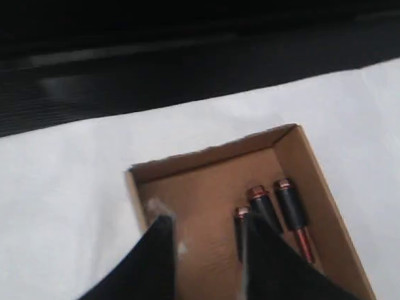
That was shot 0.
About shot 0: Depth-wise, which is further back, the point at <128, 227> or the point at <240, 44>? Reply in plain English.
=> That would be the point at <240, 44>.
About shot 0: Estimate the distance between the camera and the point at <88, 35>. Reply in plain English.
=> Roughly 27.1 cm from the viewpoint.
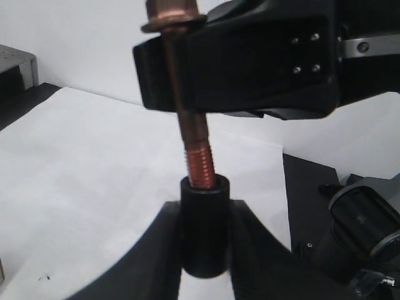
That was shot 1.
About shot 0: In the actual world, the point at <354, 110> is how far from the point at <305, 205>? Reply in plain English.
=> Just about 11.5 cm.
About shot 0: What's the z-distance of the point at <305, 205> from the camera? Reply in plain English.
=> Close to 26.1 cm.
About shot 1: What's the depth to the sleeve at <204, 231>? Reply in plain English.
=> That's 10.5 cm.
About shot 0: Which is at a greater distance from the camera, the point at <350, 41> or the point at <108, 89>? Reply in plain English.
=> The point at <350, 41>, I'd say.
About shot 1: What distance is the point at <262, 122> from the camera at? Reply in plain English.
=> Maybe 76.9 cm.
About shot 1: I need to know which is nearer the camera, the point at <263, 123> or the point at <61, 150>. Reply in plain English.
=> The point at <61, 150> is closest.
